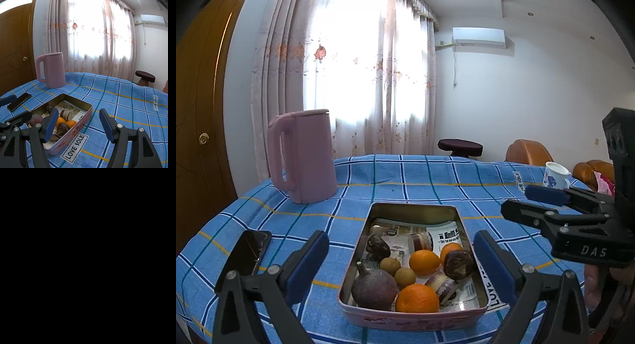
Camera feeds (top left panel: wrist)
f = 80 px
Looking through the camera, the blue checked table at pixel (123, 103) is about 32.6cm away.
Of the point at (64, 22) and the point at (86, 125), the one farther from the camera is the point at (64, 22).
The point at (112, 55) has a depth from the camera of 148.5cm.
The range from the camera to the point at (78, 47) is 108.1cm.
In camera coordinates, the point at (105, 117) has a depth of 9.0cm.
